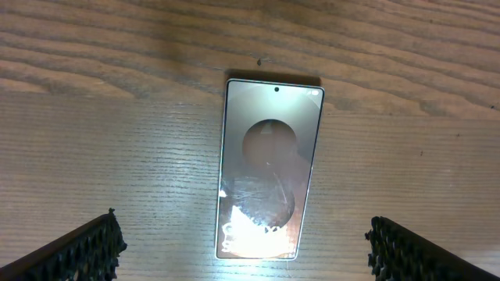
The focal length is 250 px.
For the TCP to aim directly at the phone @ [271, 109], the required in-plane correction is sixteen millimetres to the right and six millimetres up.
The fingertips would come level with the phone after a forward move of one hundred twenty millimetres.
